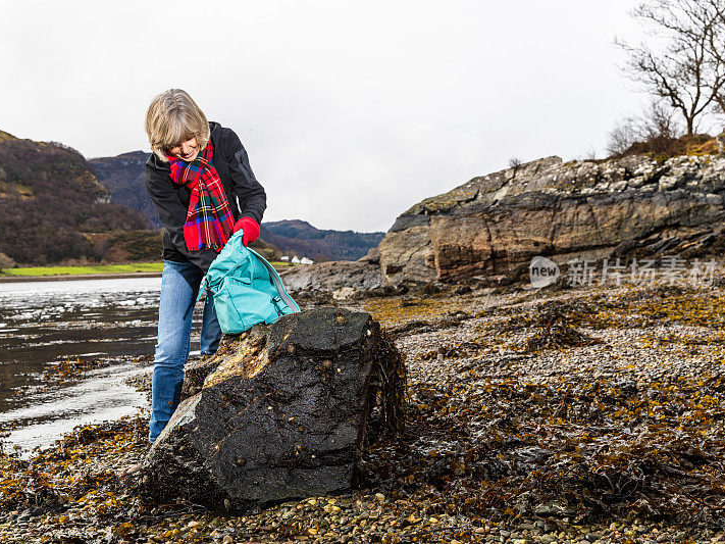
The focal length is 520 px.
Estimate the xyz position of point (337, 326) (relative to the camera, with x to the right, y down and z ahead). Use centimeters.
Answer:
(-19, 40, 386)

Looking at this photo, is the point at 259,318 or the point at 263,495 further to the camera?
the point at 259,318

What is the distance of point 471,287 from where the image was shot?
19.6 meters

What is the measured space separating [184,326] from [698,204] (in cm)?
2121

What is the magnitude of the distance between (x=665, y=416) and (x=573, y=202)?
18.2 m

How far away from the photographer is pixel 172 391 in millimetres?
4427

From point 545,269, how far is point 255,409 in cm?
1888

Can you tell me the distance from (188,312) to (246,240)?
0.89 metres

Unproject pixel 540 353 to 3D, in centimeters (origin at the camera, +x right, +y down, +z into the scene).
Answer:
(257, 118, 754)

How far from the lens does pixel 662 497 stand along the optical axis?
3351 millimetres

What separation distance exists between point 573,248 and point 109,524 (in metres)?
20.5

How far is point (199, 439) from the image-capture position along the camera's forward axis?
3.57 m

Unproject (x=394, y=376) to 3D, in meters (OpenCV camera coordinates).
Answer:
(0.28, 0.92, 4.60)

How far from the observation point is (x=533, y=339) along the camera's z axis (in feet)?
26.2

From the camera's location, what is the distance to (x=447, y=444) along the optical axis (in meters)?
4.45

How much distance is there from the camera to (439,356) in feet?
27.1

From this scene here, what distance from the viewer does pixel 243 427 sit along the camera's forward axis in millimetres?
3587

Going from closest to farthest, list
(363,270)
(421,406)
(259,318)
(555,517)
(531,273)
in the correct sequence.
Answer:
(555,517), (259,318), (421,406), (531,273), (363,270)

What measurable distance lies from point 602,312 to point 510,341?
2.85 metres

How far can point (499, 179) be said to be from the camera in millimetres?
24036

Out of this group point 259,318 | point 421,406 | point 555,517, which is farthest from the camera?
point 421,406

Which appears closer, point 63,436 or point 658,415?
point 658,415

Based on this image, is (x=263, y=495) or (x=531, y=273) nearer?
(x=263, y=495)
